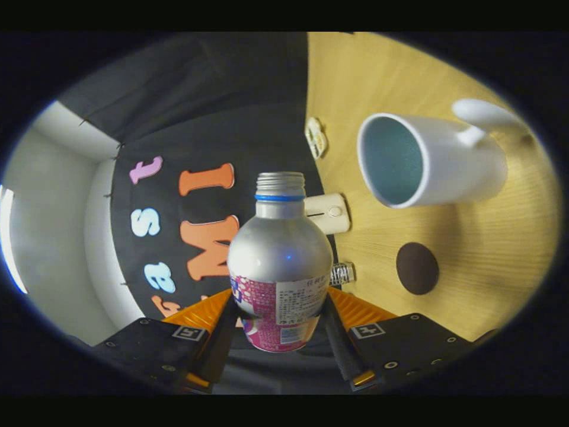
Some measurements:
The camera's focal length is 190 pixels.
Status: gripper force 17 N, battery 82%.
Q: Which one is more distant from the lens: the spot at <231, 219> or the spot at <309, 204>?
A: The spot at <231, 219>.
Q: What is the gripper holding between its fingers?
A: A silver metallic bottle with a pink label is between the gripper's fingers.
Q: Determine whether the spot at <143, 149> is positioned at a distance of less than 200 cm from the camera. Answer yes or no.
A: Yes.
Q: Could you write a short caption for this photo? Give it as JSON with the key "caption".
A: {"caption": "A robot gripper holds a bottle near a wooden surface with a white mug, beside a dark backdrop with colourful letters."}
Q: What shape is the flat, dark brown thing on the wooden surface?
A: It is round, like a disc.
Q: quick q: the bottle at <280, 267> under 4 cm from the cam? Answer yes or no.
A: No.
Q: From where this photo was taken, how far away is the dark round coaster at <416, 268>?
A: ~22.6 cm.
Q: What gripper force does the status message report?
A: 17 N
